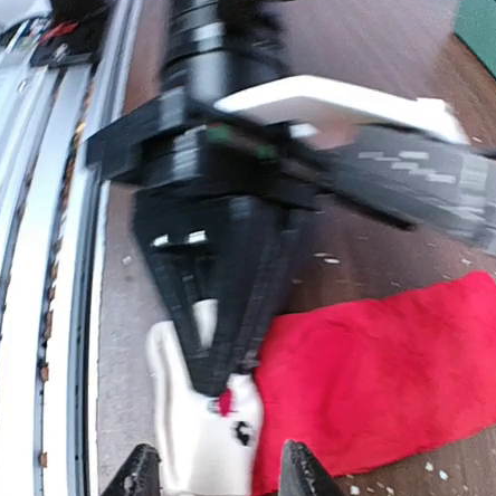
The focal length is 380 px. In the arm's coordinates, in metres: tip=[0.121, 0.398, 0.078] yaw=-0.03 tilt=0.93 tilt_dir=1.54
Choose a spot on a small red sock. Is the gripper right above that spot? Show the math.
Small red sock: at (373, 382)
Spot straight below the gripper: (220, 461)
Gap right in the image ≈ 0.070 m
Gap up in the image ≈ 0.029 m
Image right, in the arm's axes = (cos(yaw), sin(yaw)) = (cos(-0.03), sin(-0.03)) = (1.000, -0.030)
Image up, in the arm's axes = (-sin(yaw), cos(yaw)) = (0.030, 1.000)
Move = gap right × image right + gap up × image up = 0.070 × (1.000, -0.030) + 0.029 × (0.030, 1.000) = (0.071, 0.027) m
New position = tip + move = (0.121, 0.398) + (0.071, 0.027) = (0.192, 0.425) m
Distance to move = √(0.071² + 0.027²) = 0.076 m
Lined up (within 0.02 m)? 0.076 ≥ 0.02, so no
